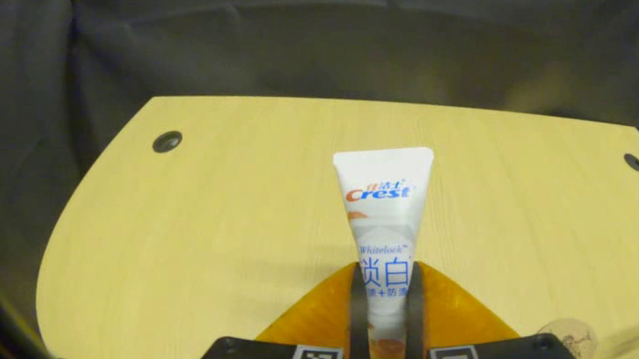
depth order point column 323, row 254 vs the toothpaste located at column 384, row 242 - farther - Point column 323, row 254.
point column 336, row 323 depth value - 9.9 cm.
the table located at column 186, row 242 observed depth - 33.0 cm.
